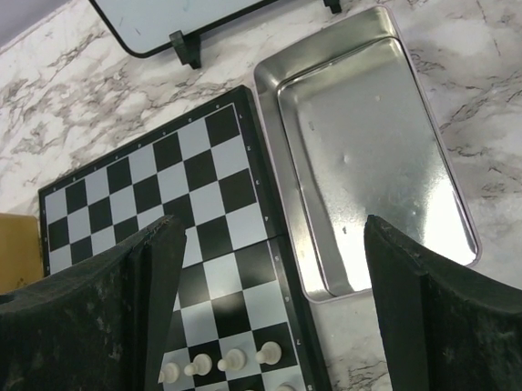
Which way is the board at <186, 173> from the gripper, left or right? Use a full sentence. In this image, the board at <186, 173> sits on the gripper's left.
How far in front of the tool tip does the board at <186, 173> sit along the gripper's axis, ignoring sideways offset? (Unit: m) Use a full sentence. Looking down the gripper's axis, the fingertips are behind the board at <186, 173> by 0.15 m.
